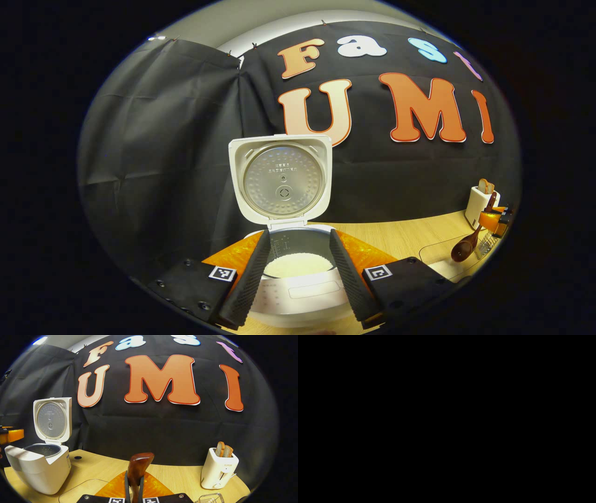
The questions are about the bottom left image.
distance from camera to the wooden spoon @ column 138, row 468:
99 millimeters.
depth of the spot at pixel column 103, row 420:
530 millimeters.
the spot at pixel column 85, row 413 distance from viewpoint:
544 millimeters.
closer: the spot at pixel column 90, row 417 or the spot at pixel column 157, row 495:
The spot at pixel column 157, row 495.
3D dist the spot at pixel column 69, row 397 to the wooden spoon @ column 138, row 468:
414 millimeters.
the spot at pixel column 142, row 425/the spot at pixel column 69, row 397 closer to camera:
The spot at pixel column 69, row 397.
